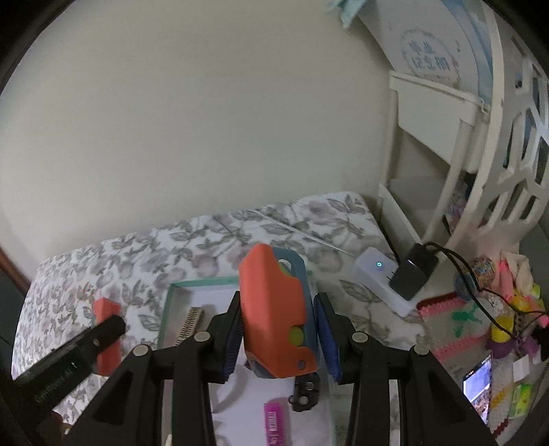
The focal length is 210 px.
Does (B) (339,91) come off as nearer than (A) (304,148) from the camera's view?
Yes

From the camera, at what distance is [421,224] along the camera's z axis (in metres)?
0.493

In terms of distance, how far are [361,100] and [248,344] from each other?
1.461 feet

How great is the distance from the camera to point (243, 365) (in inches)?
9.51

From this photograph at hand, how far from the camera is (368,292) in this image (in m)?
0.293

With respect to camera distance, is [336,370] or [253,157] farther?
[253,157]

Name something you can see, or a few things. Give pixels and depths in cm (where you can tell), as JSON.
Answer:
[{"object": "tray", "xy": [192, 285], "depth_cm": 31.7}, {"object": "white power strip", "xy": [384, 278], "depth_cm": 27.3}, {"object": "gold band", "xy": [189, 324]}]

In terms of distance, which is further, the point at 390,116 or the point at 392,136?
the point at 392,136

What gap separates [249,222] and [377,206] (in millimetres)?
330

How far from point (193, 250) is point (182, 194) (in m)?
0.142

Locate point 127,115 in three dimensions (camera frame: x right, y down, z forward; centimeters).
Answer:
(-30.5, -25.6, 29.0)

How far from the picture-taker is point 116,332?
4.57 inches

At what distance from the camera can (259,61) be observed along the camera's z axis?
0.889 ft

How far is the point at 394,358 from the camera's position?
6.7cm

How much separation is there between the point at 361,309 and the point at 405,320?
0.072 m

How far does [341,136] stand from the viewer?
38.3 cm

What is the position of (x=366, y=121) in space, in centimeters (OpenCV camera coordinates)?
(18.5, -24.9, 36.2)

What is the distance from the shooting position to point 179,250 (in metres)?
0.399
